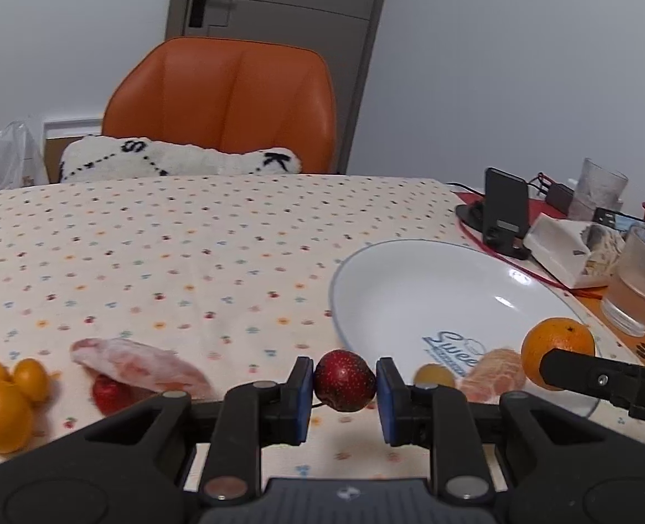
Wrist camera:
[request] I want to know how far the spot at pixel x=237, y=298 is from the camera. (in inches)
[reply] 12.0 inches.
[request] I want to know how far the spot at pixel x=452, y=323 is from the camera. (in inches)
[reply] 12.3 inches.
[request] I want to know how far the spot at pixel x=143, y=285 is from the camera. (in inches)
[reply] 11.7 inches.
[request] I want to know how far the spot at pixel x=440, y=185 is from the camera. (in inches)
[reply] 24.3 inches.
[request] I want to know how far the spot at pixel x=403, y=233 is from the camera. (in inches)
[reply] 17.7 inches.
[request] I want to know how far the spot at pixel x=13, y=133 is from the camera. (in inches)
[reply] 43.6 inches.
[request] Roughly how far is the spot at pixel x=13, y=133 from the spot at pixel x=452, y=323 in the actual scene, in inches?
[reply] 60.5 inches.
